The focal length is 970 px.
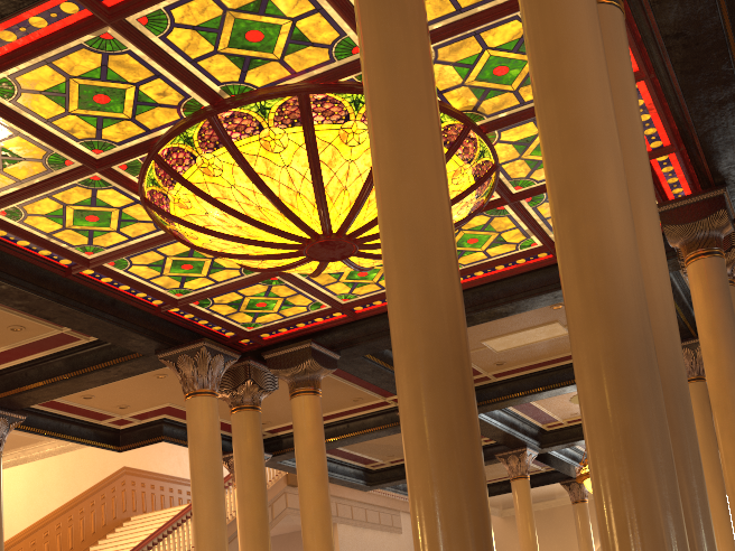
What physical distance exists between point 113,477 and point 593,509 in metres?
12.3

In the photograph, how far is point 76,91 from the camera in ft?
23.9

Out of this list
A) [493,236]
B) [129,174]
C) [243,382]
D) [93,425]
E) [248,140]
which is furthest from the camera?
[93,425]

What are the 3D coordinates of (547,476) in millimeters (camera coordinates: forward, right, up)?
(21425, 4078, -4483)

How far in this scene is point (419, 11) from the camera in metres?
5.03

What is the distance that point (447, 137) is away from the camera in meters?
7.80

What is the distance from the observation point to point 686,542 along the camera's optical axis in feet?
11.9

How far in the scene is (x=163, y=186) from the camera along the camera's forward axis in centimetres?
813

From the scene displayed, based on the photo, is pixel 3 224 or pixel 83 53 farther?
pixel 3 224

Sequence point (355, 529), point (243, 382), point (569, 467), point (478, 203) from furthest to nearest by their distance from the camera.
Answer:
point (355, 529) > point (569, 467) > point (243, 382) > point (478, 203)

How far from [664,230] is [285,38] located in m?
3.95

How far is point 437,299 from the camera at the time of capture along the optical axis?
4.38 m

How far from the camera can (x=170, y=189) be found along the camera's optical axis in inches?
319

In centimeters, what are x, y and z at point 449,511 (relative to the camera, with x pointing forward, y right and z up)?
(399, 35, -98)

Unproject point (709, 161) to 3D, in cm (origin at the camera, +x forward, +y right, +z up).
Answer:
(828, 287, 97)

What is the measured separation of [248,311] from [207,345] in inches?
22.7

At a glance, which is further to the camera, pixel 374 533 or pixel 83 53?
pixel 374 533

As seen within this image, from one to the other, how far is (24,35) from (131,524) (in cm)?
1590

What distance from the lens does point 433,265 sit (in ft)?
14.6

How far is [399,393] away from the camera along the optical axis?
4.33m

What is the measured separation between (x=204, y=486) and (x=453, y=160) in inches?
185

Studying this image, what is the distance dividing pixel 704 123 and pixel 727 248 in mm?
2030

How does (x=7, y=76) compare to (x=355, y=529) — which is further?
(x=355, y=529)
